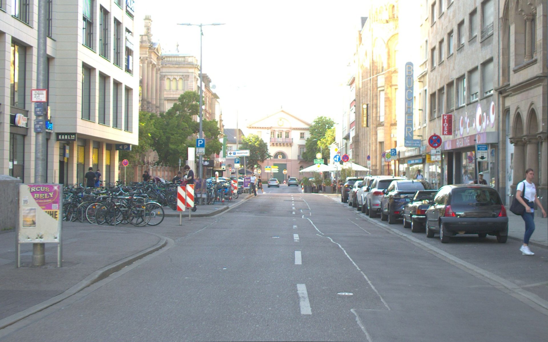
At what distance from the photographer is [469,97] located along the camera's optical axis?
54.1 metres

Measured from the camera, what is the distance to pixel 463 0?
5476cm

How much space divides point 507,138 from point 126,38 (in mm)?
36252

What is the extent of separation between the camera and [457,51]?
188 feet

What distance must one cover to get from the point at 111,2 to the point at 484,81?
86.9ft

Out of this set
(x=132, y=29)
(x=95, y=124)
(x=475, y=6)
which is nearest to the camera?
(x=475, y=6)

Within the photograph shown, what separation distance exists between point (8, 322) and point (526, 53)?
30.9m

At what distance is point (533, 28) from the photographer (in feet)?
125

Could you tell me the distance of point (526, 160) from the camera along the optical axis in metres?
38.4

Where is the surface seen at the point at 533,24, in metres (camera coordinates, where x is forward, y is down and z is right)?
(38.06, -5.53, 10.15)

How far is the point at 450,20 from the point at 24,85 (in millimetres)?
26335

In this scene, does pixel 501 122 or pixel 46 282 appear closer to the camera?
pixel 46 282

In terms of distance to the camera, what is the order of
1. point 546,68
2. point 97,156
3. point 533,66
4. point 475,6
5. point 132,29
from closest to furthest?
1. point 546,68
2. point 533,66
3. point 475,6
4. point 97,156
5. point 132,29

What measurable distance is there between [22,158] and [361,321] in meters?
40.8

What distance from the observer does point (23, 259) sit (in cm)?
1732

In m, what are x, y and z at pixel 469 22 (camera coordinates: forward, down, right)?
(52.84, -7.79, 10.68)

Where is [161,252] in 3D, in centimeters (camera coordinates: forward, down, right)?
(1996, 172, -226)

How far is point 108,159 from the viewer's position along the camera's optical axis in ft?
234

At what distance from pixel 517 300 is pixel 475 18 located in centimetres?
3906

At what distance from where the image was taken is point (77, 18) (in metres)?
56.6

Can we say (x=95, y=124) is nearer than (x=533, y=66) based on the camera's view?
No

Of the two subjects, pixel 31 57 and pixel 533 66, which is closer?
pixel 533 66

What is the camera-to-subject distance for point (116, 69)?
65540mm
